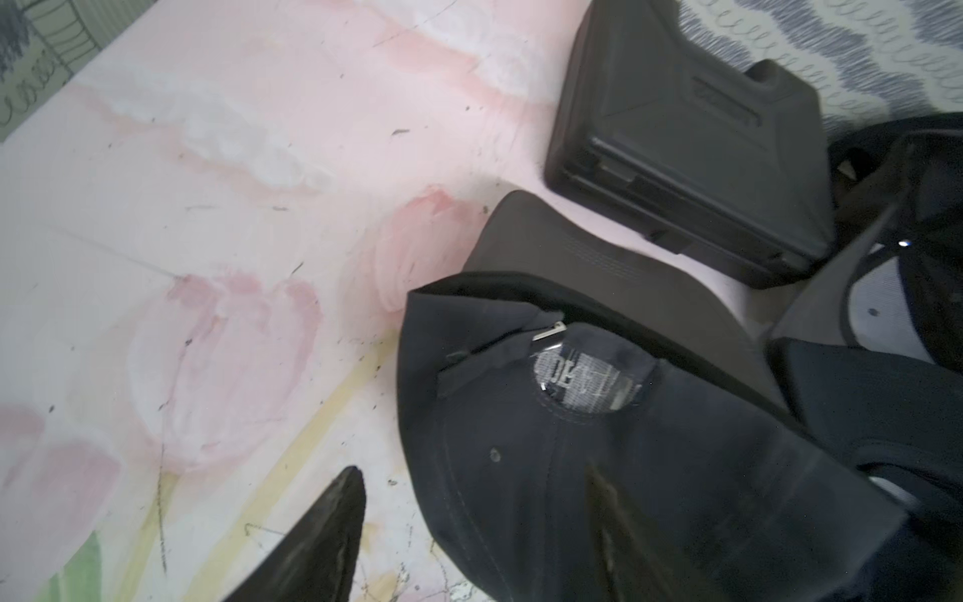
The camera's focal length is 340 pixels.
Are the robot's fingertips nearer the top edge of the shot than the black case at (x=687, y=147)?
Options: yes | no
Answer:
no
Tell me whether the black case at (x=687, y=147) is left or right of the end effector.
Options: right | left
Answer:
right
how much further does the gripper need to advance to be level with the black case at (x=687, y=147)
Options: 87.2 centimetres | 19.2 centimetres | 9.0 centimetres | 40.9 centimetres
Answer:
19.2 centimetres
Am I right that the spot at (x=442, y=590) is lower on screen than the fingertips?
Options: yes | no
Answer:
yes
